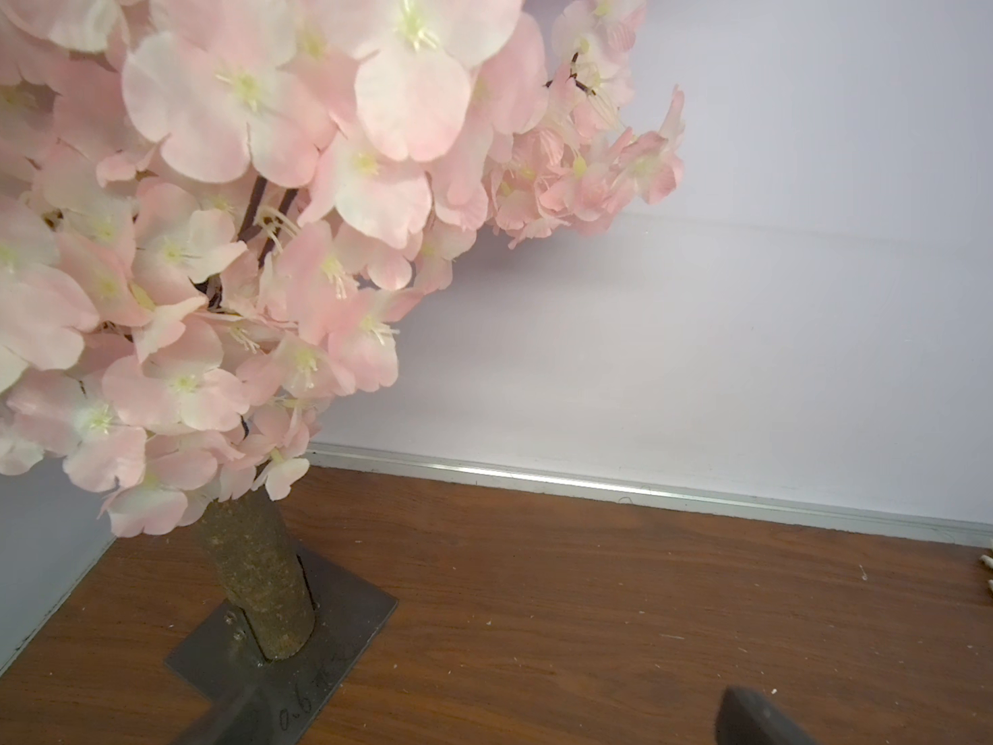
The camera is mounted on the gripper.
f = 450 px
I want to know the distance between the gripper fingertips and the dark square metal base plate located at <215, 659>. Reply in plain English. -> I'd put it at 15.2 inches.
